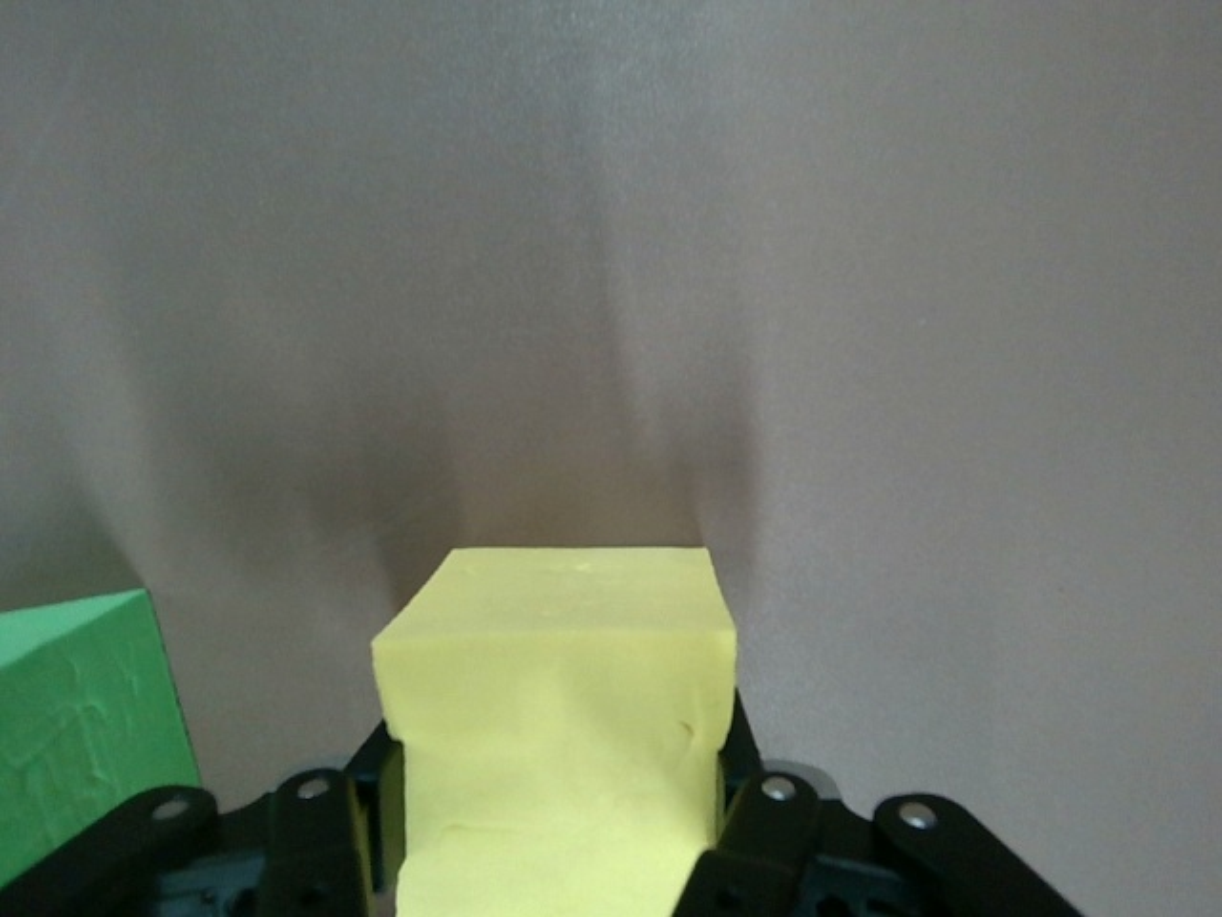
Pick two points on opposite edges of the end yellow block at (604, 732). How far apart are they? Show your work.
Physical size ≈ 5.8 cm
Opposite edges: (392, 732), (726, 732)
Size in the image = 726 - 392 = 334 px
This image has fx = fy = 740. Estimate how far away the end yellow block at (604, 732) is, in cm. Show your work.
Depth = focal length · physical size / size in the image = 740 · 5.8 / 334 = 12.9 cm
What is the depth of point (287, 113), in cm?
16.2
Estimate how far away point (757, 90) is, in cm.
16.4
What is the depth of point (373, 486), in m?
0.175
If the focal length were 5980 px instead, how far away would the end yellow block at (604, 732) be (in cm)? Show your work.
Depth = focal length · physical size / size in the image = 5980 · 5.8 / 334 = 103.8 cm
